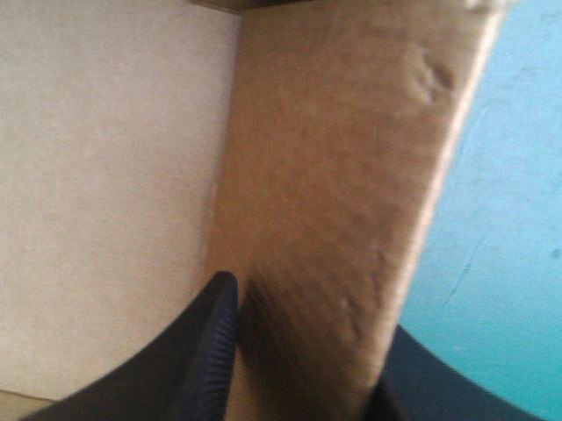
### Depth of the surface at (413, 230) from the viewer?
6 centimetres.

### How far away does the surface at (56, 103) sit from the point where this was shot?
17 centimetres.

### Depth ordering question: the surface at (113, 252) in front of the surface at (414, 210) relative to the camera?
No.

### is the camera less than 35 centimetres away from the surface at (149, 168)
Yes.

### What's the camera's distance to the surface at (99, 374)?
19 centimetres.

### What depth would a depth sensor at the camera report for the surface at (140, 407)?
6 centimetres.

